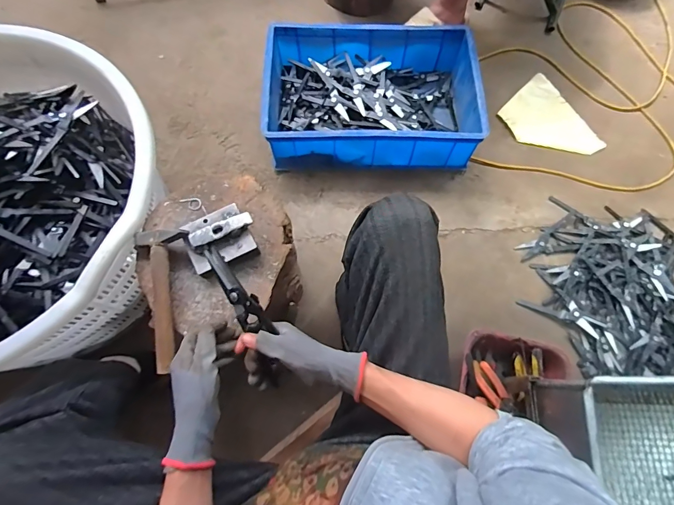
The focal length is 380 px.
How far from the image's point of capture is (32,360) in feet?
2.206

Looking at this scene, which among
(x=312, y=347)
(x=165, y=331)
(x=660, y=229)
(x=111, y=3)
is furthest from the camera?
(x=111, y=3)

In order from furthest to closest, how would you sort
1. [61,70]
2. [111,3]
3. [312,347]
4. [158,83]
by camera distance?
[111,3]
[158,83]
[61,70]
[312,347]

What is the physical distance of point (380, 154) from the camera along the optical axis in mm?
952

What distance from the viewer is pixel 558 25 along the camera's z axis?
3.905ft

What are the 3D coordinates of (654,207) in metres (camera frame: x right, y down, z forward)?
(0.820, -0.115, 0.949)

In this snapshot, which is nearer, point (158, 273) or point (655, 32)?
point (158, 273)

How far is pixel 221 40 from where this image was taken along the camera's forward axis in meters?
1.162

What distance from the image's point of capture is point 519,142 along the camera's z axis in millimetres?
1041

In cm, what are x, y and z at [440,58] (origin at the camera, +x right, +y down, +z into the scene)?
(29.6, -55.2, 107.6)

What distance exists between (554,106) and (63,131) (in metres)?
1.214

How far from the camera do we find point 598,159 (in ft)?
3.332

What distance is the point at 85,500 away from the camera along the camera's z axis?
0.414 meters

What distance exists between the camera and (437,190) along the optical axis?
100.5cm

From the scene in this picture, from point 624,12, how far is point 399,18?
741 mm

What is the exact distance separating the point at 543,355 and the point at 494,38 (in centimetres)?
99.0

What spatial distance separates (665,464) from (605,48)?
1162 millimetres

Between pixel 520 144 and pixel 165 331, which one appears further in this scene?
pixel 520 144

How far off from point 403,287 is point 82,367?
0.572 meters

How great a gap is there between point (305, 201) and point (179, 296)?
462 mm

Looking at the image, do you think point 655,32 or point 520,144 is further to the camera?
point 655,32

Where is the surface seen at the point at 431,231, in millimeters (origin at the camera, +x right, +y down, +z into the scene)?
(120, -27, 475)

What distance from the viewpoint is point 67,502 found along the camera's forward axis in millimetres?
406
